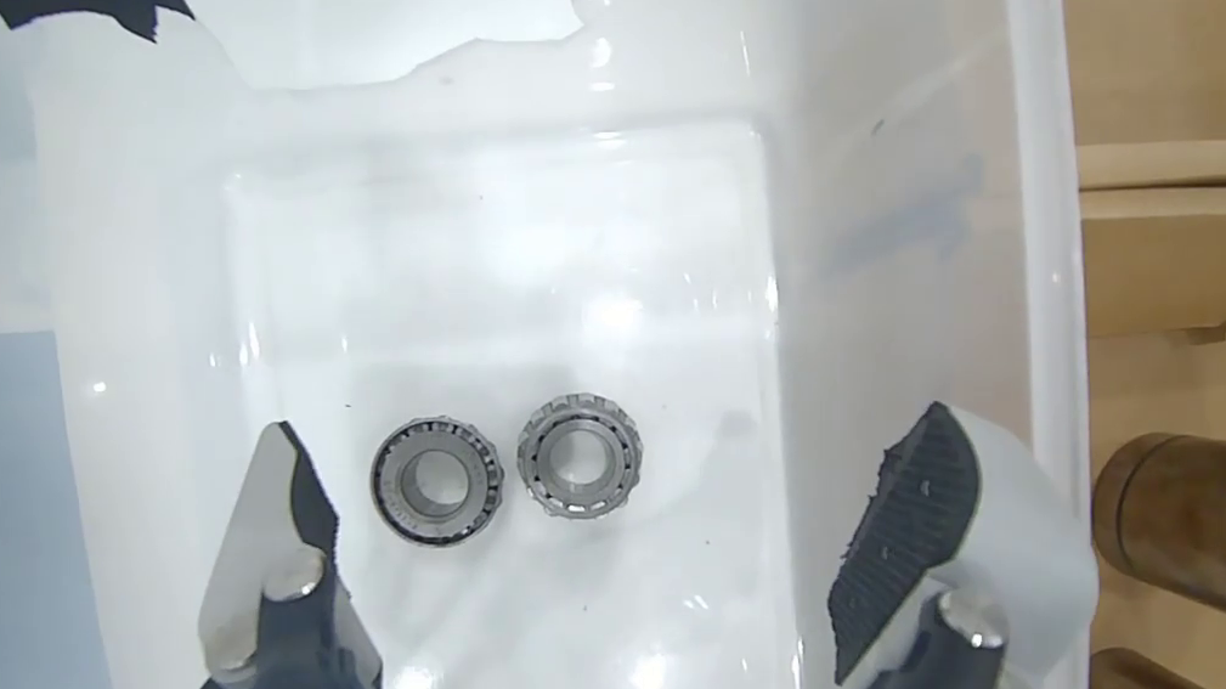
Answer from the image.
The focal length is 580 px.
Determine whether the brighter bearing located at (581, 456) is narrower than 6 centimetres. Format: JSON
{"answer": true}
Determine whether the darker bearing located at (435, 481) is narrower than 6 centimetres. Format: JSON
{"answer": true}
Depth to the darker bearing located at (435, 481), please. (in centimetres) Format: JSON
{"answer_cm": 17.7}
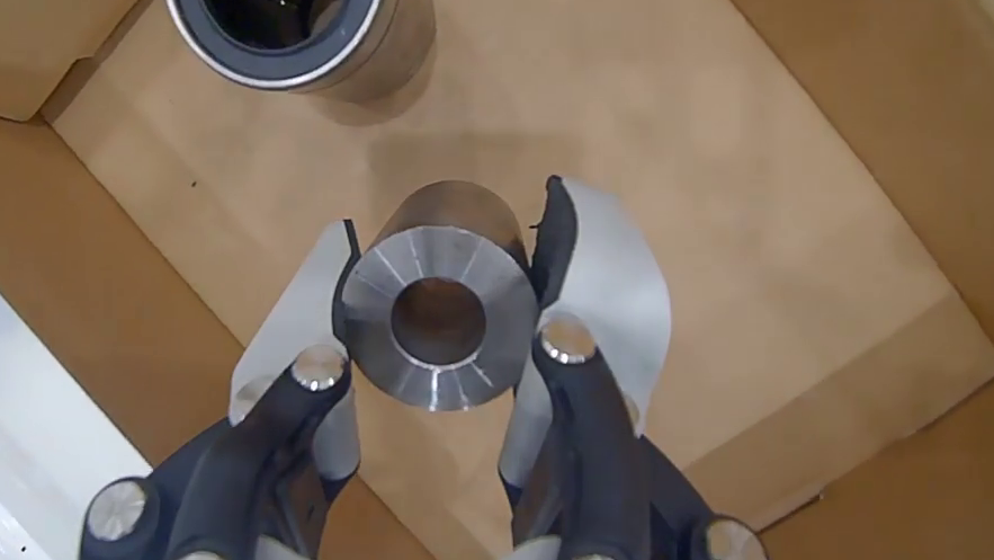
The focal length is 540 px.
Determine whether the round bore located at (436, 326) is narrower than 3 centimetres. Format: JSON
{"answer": true}
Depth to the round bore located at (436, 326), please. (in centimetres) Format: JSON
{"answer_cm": 10.3}
